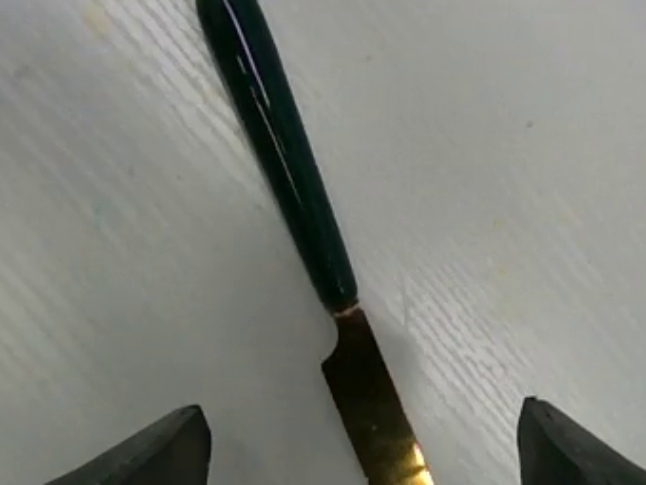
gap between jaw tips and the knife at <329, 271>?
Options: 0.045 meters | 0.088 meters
0.045 meters
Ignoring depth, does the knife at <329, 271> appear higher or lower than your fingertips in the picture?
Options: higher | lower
higher
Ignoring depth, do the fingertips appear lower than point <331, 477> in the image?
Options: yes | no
no
